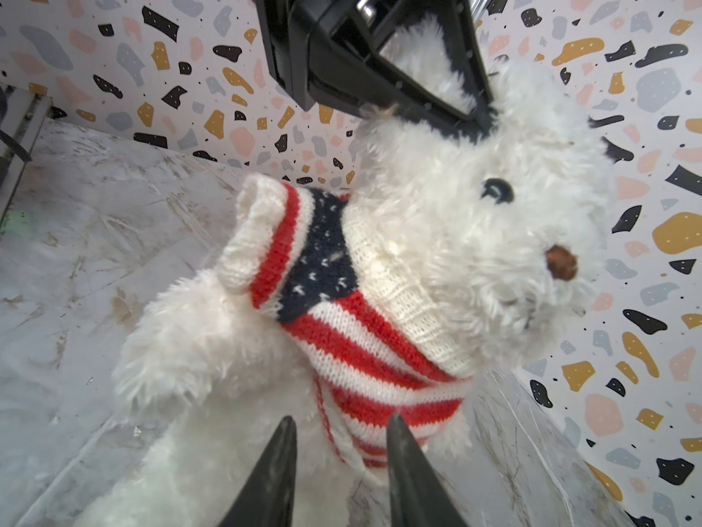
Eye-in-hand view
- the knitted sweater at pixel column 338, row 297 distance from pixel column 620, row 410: 622 mm.
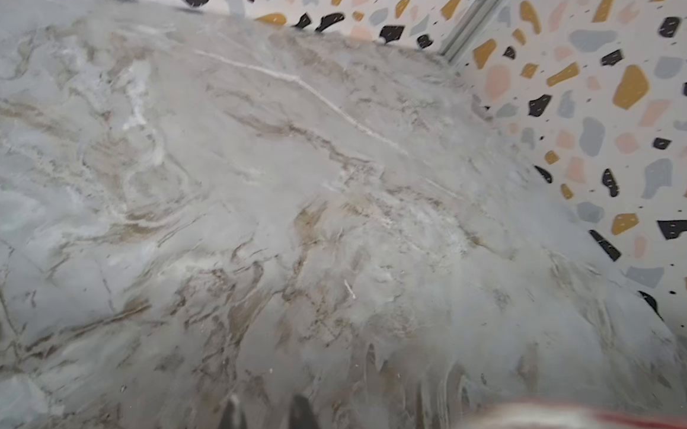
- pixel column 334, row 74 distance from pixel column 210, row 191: 311 mm.
